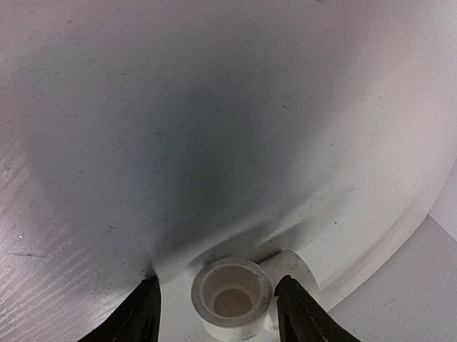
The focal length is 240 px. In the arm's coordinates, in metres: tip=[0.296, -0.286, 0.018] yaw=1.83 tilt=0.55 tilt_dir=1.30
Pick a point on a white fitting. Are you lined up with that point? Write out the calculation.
White fitting: pixel (230, 296)
Where the gripper would land: (223, 289)
Error right in the image ≈ 0.001 m
Error up in the image ≈ -0.001 m
Image right, in the arm's axes = (cos(yaw), sin(yaw)) = (cos(1.83), sin(1.83)) = (-0.256, 0.967)
Image up, in the arm's axes = (-sin(yaw), cos(yaw)) = (-0.967, -0.256)
Move = error right × image right + error up × image up = 0.001 × (-0.256, 0.967) + (-0.001) × (-0.967, -0.256) = (0.001, 0.001) m
Goal = tip + move = (0.296, -0.286) + (0.001, 0.001) = (0.297, -0.285) m
Length of the move = √(0.001² + 0.001²) = 0.001 m
Lined up (within 0.02 m)? 0.001 < 0.02, so yes
